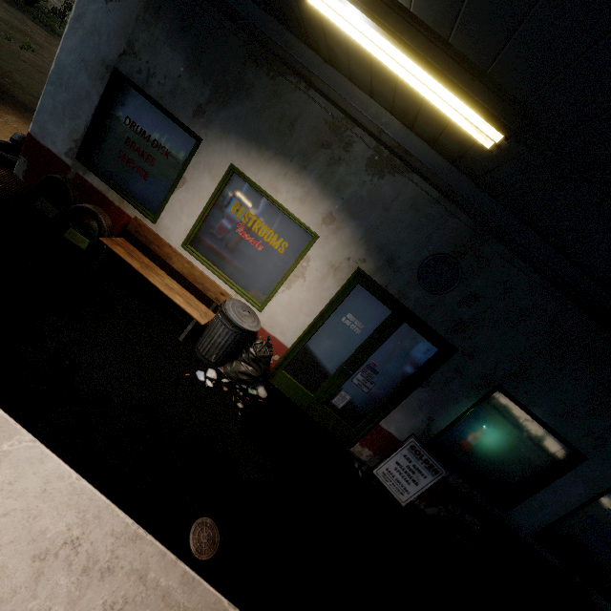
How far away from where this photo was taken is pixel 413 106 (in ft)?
10.6

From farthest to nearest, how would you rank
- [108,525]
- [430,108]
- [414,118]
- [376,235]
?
1. [376,235]
2. [414,118]
3. [430,108]
4. [108,525]

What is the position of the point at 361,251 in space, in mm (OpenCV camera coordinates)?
(830, -801, 4539)

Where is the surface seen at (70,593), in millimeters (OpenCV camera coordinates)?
(-1498, 1832, 1944)

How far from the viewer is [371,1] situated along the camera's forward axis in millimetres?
2143

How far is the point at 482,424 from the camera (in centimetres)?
483

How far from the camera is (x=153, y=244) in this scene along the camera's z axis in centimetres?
501

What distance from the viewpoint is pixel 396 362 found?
4.92 meters

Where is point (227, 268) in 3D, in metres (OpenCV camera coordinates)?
(-1.30, -0.61, 5.09)

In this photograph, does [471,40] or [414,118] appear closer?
[471,40]

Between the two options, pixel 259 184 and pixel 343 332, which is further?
pixel 343 332

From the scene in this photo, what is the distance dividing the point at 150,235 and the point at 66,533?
13.3 ft

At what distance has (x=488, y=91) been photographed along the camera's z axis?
6.98 ft

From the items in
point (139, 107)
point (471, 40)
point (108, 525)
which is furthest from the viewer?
point (139, 107)

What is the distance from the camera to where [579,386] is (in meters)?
4.36

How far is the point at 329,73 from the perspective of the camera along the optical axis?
392 centimetres

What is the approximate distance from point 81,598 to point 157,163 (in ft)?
17.0

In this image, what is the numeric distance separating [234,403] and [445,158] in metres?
4.37

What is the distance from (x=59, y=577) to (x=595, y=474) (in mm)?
6560

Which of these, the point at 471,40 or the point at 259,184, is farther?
the point at 259,184

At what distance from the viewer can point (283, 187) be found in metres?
4.55

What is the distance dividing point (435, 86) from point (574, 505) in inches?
247

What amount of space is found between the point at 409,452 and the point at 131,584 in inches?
153
